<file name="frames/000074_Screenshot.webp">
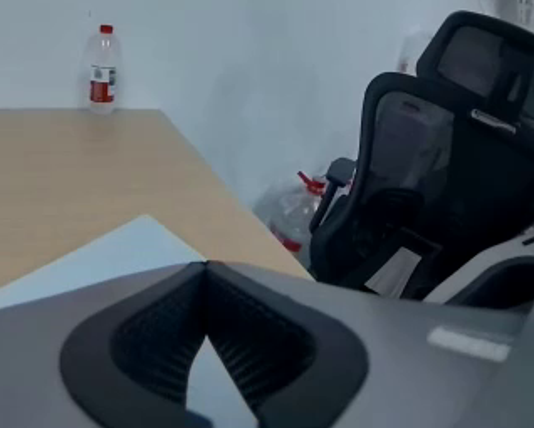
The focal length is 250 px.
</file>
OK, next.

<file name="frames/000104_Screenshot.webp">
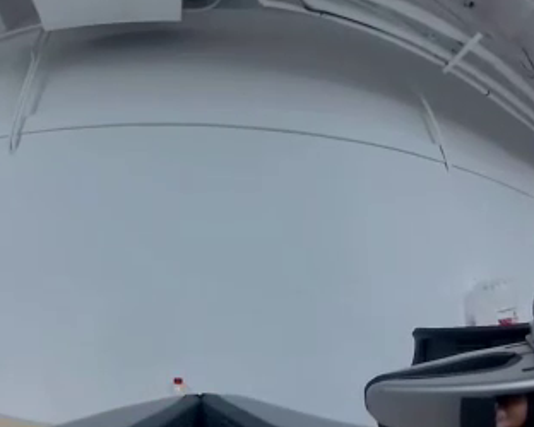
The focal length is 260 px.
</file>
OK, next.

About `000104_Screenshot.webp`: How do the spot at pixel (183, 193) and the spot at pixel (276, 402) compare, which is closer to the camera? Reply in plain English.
The spot at pixel (276, 402) is closer.
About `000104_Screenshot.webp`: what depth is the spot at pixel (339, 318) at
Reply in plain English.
I'd say 107.1 cm.
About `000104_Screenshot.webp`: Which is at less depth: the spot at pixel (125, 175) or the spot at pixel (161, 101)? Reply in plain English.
Should be the spot at pixel (125, 175).
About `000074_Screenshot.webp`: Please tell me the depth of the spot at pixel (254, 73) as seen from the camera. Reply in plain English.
Somewhere near 76.8 cm.
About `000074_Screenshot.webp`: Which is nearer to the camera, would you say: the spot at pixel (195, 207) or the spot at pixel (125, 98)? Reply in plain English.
Going with the spot at pixel (195, 207).
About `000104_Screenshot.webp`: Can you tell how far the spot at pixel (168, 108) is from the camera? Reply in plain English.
It's about 129.7 cm away.
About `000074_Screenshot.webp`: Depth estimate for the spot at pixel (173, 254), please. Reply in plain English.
Looks like 28.6 cm.
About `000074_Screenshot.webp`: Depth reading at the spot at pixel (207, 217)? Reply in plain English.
Depth: 35.6 cm.
